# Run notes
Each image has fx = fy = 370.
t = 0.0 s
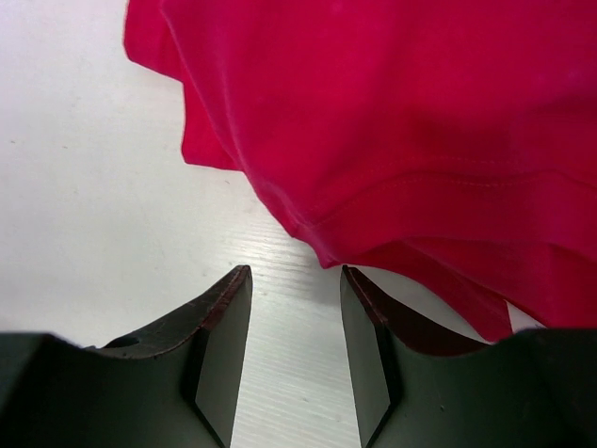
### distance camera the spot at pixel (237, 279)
12.6 centimeters

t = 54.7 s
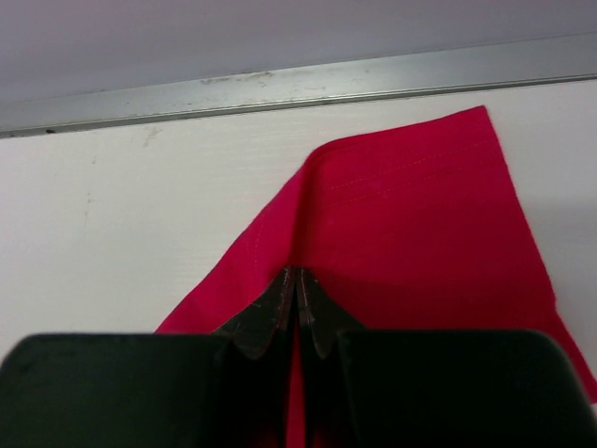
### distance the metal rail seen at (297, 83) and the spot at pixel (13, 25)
14.0 centimeters

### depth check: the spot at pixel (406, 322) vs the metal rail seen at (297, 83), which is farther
the metal rail seen at (297, 83)

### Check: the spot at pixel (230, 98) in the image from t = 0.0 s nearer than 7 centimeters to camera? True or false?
false

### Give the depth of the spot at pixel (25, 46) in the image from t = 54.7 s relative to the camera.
18.8 centimeters

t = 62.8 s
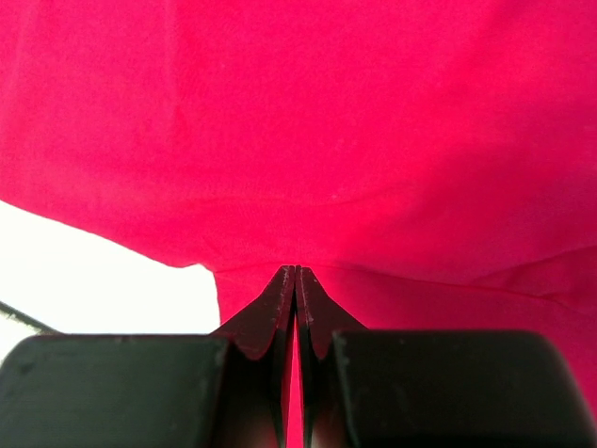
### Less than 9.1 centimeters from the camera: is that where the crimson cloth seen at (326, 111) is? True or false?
false

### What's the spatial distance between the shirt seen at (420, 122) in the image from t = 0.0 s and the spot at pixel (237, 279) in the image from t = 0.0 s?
7.7 centimeters

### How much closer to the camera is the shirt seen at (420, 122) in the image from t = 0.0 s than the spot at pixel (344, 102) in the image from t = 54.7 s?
7.0 centimeters

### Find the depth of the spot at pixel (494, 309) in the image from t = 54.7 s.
13.7 centimeters

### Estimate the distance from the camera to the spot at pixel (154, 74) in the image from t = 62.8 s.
20.1 centimeters

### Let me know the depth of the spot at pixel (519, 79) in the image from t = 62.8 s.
14.2 centimeters

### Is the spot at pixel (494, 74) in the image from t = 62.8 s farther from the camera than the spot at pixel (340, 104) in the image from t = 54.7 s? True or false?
false

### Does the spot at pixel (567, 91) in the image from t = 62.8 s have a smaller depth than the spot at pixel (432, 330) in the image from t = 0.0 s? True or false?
false

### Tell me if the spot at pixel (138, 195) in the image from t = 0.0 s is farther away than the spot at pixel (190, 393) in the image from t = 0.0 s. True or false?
true

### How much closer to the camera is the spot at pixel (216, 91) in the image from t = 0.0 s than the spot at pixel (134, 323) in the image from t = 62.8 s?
12.0 centimeters

